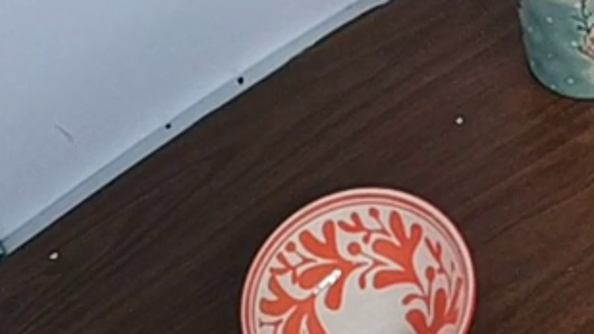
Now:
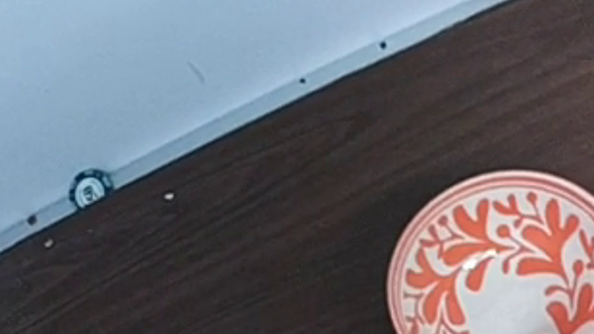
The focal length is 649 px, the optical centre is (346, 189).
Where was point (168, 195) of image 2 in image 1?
[53, 255]
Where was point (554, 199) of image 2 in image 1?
[395, 212]
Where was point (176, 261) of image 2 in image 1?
[66, 318]
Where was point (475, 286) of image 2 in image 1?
[335, 305]
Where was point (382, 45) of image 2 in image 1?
[240, 80]
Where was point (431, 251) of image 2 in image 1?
[284, 278]
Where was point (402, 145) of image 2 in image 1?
[260, 177]
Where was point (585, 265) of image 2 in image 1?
[436, 270]
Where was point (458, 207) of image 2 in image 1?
[303, 232]
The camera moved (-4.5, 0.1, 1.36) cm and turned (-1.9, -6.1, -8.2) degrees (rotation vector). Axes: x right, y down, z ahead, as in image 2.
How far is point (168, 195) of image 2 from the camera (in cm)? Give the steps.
Same point in image 1: (53, 255)
Lens distortion: too large to triangulate
Estimated depth: about 46.2 cm
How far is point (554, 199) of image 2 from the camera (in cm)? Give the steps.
Same point in image 1: (395, 212)
Lens distortion: too large to triangulate
Estimated depth: about 31.1 cm
